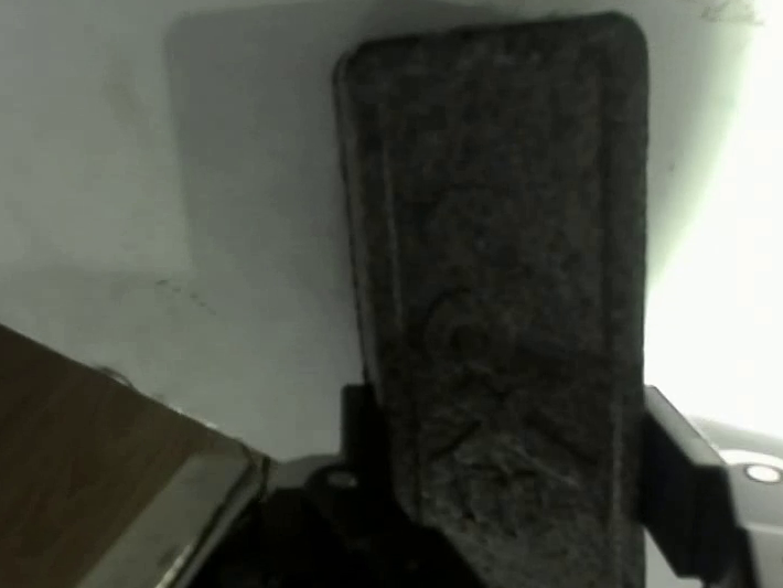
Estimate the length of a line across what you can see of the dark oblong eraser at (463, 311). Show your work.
Actual size ≈ 5.2 cm
Edge pixels: (358, 311), (642, 311)
Size in the image = 642 − 358 = 284 px
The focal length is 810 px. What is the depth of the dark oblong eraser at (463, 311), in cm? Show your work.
Distance = focal length × actual size / size in the image = 810 × 5.2 / 284 = 14.8 cm
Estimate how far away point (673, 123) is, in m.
0.175
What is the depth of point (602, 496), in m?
0.157
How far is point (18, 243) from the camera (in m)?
0.178
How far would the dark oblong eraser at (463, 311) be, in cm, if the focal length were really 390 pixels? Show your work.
Distance = focal length × actual size / size in the image = 390 × 5.2 / 284 = 7.1 cm
